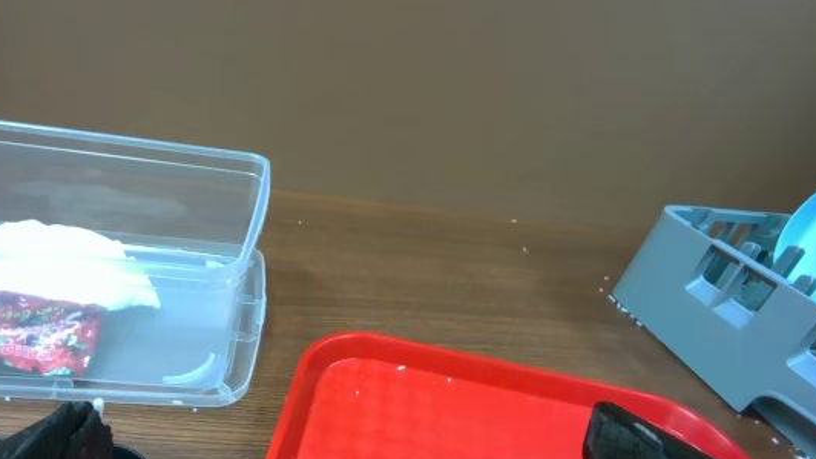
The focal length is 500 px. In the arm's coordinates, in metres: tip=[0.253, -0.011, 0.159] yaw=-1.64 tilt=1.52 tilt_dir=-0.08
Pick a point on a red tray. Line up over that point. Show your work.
Red tray: pixel (430, 433)
Going straight down, the gripper lands: below the picture
Offset right in the picture ≈ 0.082 m
Offset up in the picture ≈ 0.156 m
Picture right, in the arm's axes = (cos(yaw), sin(yaw)) = (cos(-1.64), sin(-1.64)) = (-0.069, -0.998)
Picture up, in the arm's axes = (-sin(yaw), cos(yaw)) = (0.998, -0.069)
Move = offset right × picture right + offset up × picture up = 0.082 × (-0.069, -0.998) + 0.156 × (0.998, -0.069) = (0.150, -0.093) m
New position = tip + move = (0.253, -0.011) + (0.150, -0.093) = (0.403, -0.104) m
Length of the move = √(0.150² + (-0.093)²) = 0.176 m
Lined up before the move (within 0.02 m)? 0.176 ≥ 0.02, so no
